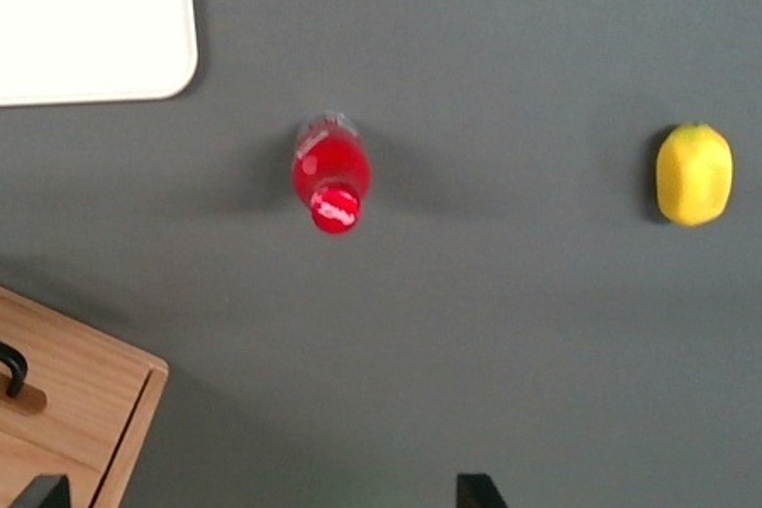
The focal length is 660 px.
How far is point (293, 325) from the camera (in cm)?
58.9
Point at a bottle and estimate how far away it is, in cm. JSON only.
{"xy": [332, 173], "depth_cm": 39.3}
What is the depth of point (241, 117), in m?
0.52
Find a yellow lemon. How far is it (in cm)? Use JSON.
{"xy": [693, 170], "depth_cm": 49.2}
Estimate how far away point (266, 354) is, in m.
0.60
